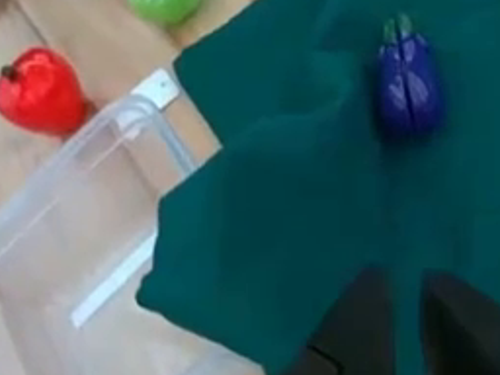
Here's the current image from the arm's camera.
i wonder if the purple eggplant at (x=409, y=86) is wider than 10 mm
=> yes
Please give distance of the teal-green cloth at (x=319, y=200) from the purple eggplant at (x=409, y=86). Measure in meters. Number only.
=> 0.080
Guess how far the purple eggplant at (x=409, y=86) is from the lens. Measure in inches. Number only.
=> 12.6
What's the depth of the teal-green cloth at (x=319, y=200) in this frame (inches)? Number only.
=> 11.2
